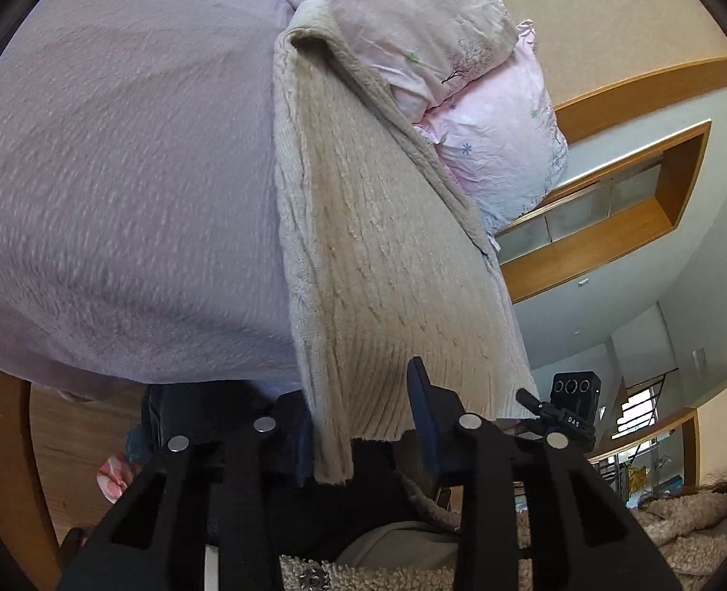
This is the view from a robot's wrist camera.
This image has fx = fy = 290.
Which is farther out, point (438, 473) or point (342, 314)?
Point (342, 314).

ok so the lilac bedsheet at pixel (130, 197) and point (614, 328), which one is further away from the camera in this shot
Point (614, 328).

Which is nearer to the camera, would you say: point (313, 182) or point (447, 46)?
Point (313, 182).

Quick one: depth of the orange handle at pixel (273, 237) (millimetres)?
Not found.

